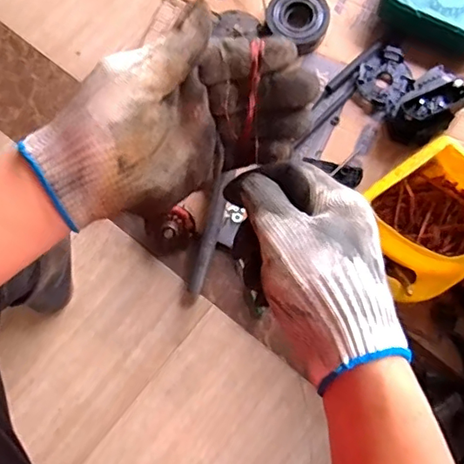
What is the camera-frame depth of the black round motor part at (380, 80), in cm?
88.5
